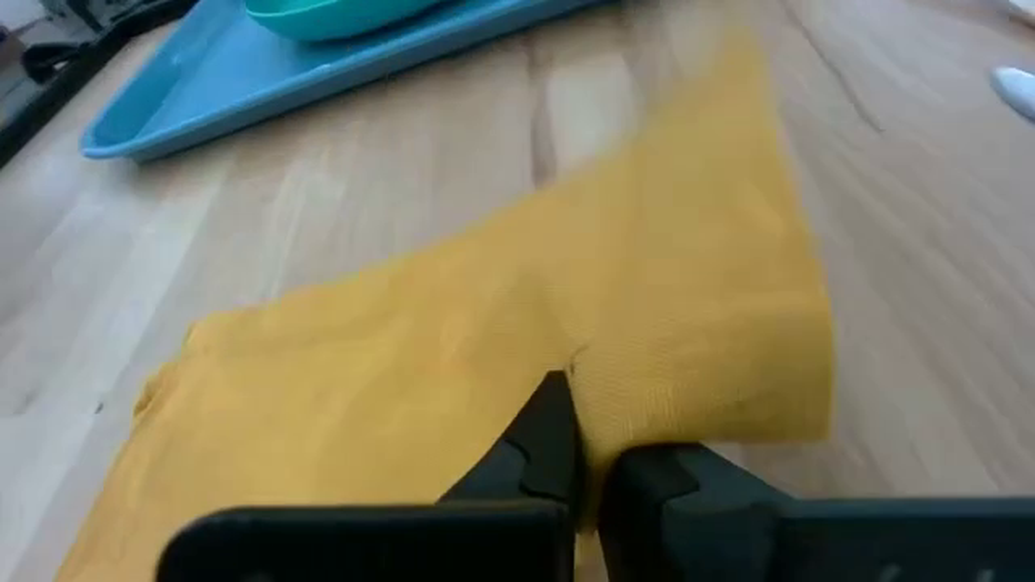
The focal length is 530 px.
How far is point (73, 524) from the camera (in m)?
0.181
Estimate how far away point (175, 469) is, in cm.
17.2
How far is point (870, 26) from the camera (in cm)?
20.8
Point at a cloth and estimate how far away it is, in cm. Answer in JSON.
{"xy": [340, 395], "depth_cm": 16.8}
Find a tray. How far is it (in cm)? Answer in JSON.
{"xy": [228, 75], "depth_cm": 41.7}
